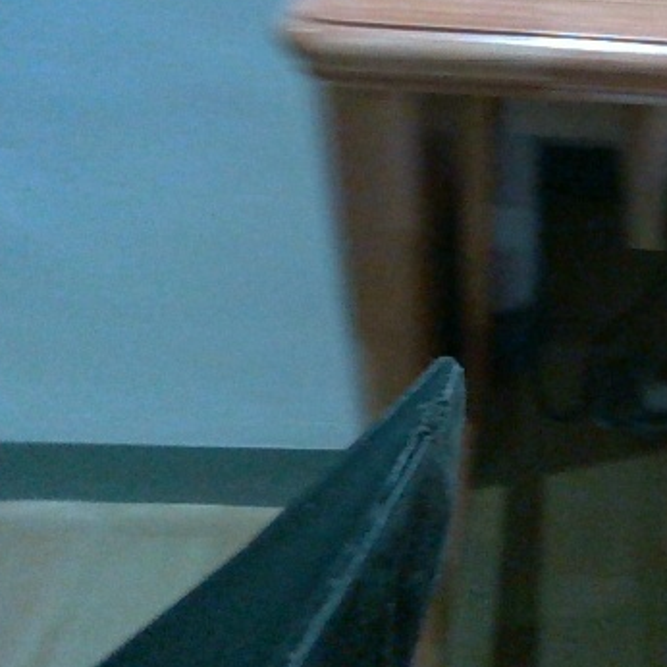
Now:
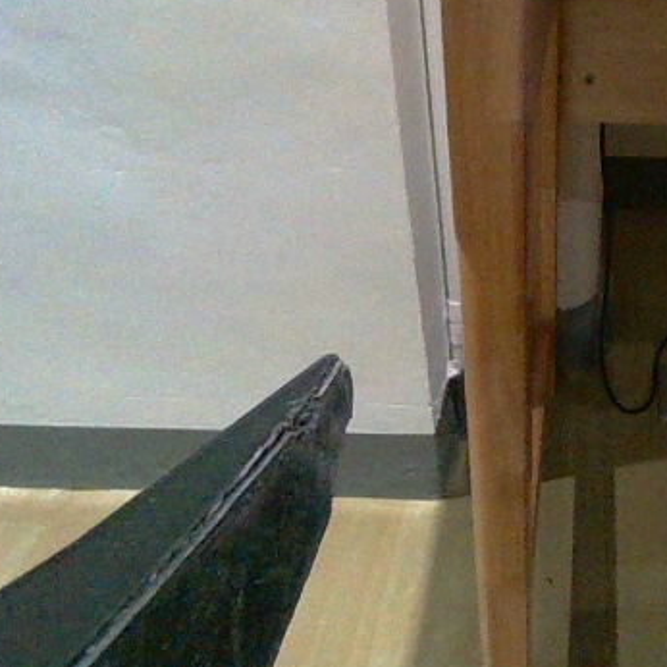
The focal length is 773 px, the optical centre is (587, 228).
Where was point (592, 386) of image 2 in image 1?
[528, 390]
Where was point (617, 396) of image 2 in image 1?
[551, 402]
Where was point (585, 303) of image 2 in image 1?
[520, 311]
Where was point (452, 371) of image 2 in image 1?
hidden
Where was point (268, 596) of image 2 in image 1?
on the gripper
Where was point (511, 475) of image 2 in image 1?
hidden
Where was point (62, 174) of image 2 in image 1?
out of view
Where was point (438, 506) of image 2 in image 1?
hidden
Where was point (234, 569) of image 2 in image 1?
on the gripper
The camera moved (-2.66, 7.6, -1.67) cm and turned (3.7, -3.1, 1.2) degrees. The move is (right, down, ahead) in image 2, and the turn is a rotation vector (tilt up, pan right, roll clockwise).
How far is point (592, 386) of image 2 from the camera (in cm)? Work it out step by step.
Match in image 1: (528, 390)
Lens distortion: small
Corrected for the turn = (528, 390) rotated by (-3.7, 3.1, -1.2) degrees = (573, 443)
Parallax in y = 443 - 386 = 57 px
Pixels from centre = 443 - 228 = 215 px
Depth = (focal length × move down - pixels from centre × move ahead) / parallax = (773 × 7.6 - 215 × (-1.67)) / 57 = (5874.8 - (-359.05)) / 57 = 6233.85 / 57 = 109.4 cm
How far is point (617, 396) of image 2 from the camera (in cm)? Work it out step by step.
Match in image 1: (551, 402)
Lens distortion: small
Corrected for the turn = (551, 402) rotated by (-3.7, 3.1, -1.2) degrees = (597, 455)
Parallax in y = 455 - 396 = 59 px
Pixels from centre = 455 - 228 = 227 px
Depth = (focal length × move down - pixels from centre × move ahead) / parallax = (773 × 7.6 - 227 × (-1.67)) / 59 = (5874.8 - (-379.09)) / 59 = 6253.89 / 59 = 106.0 cm
